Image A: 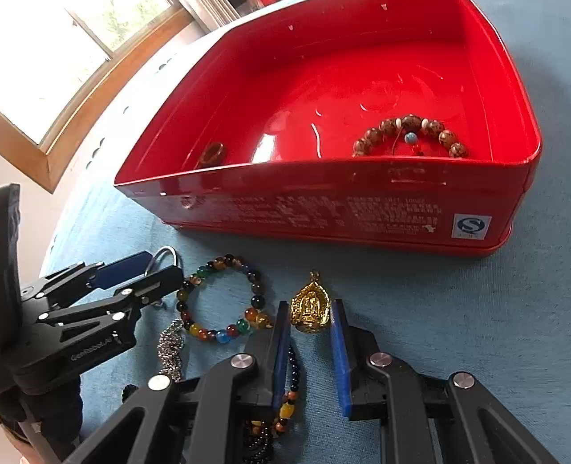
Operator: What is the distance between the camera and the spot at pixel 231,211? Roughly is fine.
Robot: 143 millimeters.
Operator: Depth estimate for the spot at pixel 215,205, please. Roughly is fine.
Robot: 144 millimeters.
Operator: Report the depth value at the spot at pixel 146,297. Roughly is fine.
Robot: 146 millimeters.
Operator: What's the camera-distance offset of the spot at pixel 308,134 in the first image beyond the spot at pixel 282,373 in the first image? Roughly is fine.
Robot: 116 millimeters.
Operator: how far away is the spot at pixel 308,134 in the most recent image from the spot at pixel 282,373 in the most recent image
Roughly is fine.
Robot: 167 millimeters.
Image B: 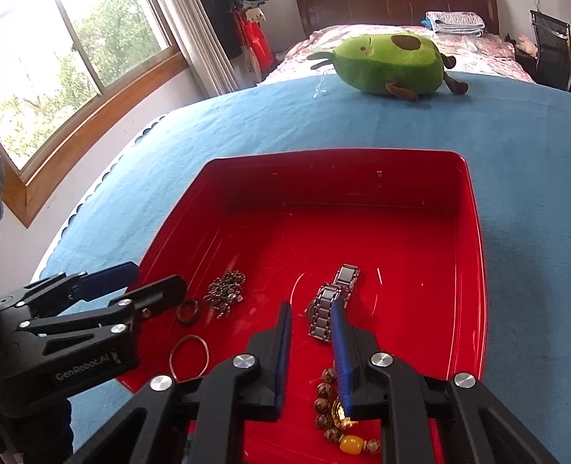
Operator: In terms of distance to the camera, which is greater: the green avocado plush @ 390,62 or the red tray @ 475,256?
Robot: The green avocado plush.
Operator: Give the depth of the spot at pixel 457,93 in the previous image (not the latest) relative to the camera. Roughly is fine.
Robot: 150 millimeters.
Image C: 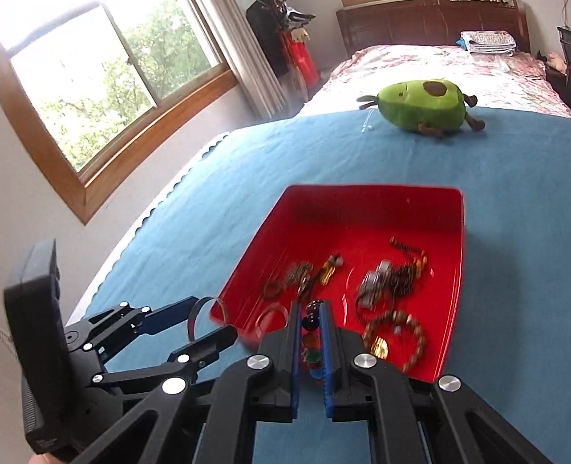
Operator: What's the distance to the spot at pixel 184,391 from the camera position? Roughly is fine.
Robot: 62 millimeters.
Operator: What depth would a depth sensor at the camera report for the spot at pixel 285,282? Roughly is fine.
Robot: 363 millimeters.
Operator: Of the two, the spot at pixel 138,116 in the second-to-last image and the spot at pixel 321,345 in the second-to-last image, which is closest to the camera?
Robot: The spot at pixel 321,345 in the second-to-last image.
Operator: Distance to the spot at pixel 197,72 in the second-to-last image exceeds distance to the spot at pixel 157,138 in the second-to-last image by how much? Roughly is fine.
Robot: 998 millimeters.
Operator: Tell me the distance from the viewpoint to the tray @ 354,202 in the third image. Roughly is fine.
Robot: 364 millimeters.
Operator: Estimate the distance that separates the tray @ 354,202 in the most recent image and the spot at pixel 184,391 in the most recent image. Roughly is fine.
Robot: 337 millimeters.
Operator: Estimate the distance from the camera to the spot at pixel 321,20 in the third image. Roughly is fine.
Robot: 2034 millimeters.
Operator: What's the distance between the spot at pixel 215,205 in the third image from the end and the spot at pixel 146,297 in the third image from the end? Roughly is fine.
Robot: 71 millimeters.
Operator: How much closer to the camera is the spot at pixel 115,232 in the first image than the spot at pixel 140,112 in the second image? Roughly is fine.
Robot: 1078 millimeters.
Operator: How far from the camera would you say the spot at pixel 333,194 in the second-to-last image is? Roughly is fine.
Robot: 255 millimeters.
